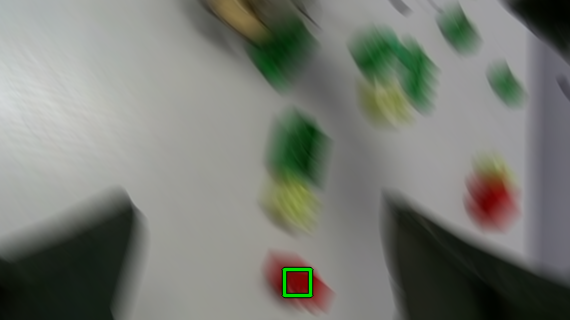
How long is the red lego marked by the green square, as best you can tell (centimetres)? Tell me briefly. around 4.4 centimetres
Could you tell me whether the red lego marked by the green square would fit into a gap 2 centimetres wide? no
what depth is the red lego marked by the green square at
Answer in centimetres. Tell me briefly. Maybe 34.5 centimetres.
